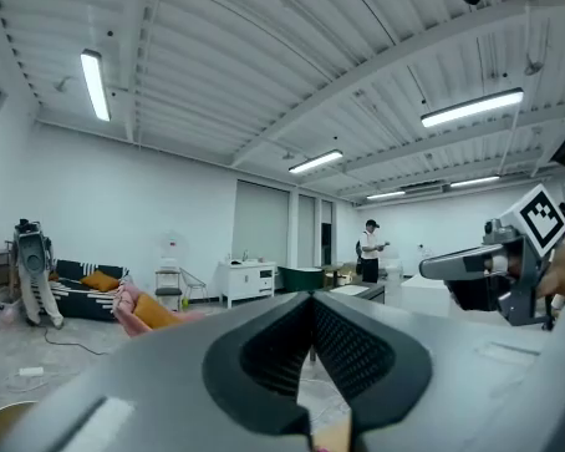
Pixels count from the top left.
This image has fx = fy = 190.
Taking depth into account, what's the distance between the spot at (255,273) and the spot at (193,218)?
1.61 m

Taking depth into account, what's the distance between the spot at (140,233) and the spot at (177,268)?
0.90 m

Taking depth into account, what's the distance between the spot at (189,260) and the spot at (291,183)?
2.97 m

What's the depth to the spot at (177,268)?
3.13 m

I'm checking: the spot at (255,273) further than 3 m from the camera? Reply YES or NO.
YES

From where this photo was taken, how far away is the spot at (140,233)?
3.01 m

